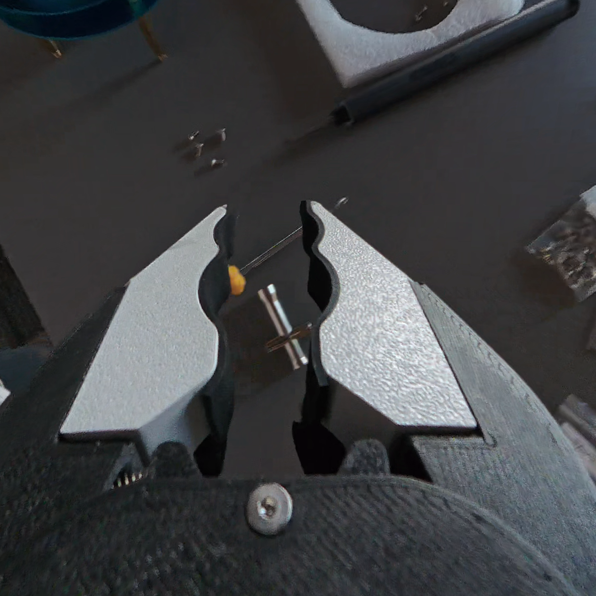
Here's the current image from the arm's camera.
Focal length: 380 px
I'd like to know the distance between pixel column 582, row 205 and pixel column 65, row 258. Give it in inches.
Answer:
11.6
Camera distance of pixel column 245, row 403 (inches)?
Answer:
8.3
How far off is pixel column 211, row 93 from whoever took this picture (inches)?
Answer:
8.6
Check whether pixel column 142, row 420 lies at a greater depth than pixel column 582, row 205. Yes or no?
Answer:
no
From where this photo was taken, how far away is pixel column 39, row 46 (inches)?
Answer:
8.6
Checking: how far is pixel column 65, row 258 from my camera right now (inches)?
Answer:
8.4
